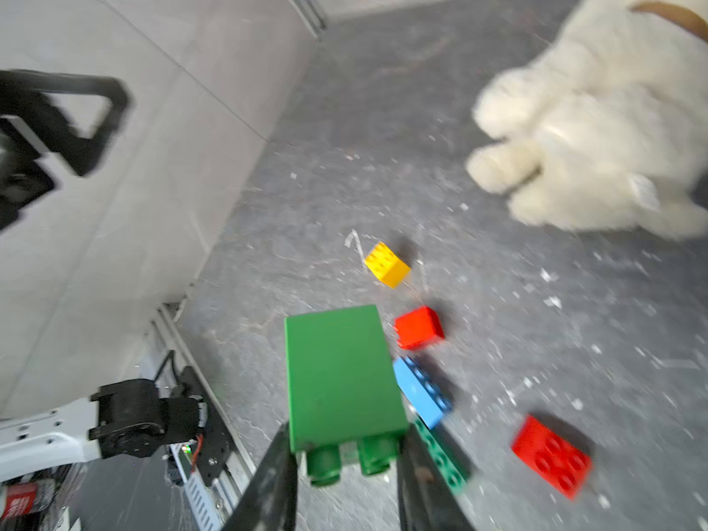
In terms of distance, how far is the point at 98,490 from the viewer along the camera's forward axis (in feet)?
2.005

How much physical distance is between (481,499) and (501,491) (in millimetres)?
19

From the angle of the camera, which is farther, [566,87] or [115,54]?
[115,54]

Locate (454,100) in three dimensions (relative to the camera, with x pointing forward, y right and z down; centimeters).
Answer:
(40.6, 13.6, -20.8)

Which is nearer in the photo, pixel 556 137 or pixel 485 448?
pixel 556 137

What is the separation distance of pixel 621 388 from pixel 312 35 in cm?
84.2

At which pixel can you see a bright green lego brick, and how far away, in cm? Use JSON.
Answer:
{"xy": [340, 375], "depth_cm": 8.9}

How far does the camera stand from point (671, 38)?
7.84 inches

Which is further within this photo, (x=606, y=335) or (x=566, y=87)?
(x=606, y=335)

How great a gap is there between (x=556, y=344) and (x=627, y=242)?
0.102 meters

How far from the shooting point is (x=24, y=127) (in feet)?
0.629

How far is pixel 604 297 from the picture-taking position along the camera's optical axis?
25.8 centimetres

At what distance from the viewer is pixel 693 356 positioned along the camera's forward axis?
22.1 cm

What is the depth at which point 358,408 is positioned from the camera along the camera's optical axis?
8.4 cm

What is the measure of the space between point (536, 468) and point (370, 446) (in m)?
0.225

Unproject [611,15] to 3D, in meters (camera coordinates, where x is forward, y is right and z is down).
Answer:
(0.226, 0.193, -0.174)

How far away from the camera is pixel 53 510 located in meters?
0.691

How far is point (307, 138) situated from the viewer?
57.3cm
